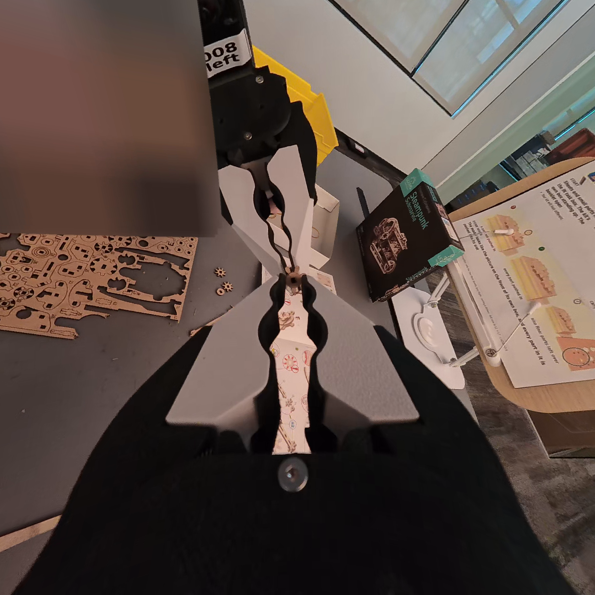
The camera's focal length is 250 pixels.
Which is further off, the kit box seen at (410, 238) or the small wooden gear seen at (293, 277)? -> kit box
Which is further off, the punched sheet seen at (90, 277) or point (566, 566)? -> point (566, 566)
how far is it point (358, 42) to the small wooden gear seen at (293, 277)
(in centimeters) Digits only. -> 302.5
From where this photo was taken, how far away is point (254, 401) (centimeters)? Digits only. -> 6.9
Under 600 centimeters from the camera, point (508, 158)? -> yes
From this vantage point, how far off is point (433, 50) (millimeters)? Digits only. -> 2332
